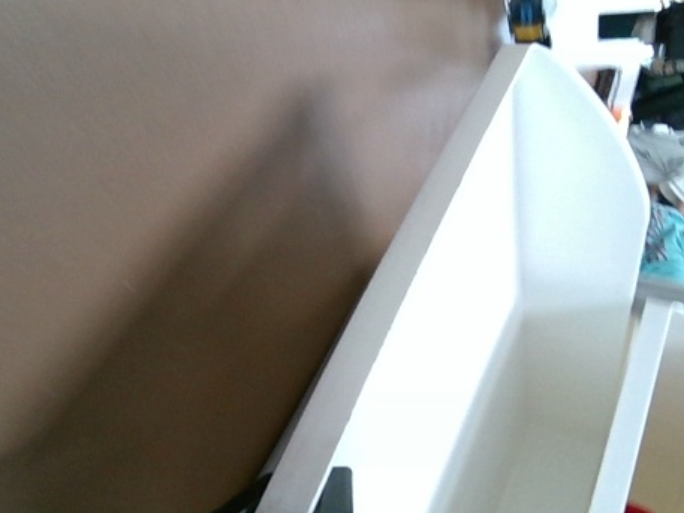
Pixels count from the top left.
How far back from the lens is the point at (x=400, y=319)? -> Approx. 6 in.
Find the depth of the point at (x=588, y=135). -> Approx. 10 in.
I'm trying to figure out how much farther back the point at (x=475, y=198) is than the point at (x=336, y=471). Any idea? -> Approx. 4 in.
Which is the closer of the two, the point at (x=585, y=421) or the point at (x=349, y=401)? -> The point at (x=349, y=401).
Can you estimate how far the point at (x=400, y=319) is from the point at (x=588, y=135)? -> Approx. 5 in.
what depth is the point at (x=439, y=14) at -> Approx. 14 in.
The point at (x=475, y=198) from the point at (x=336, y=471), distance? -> Approx. 5 in.
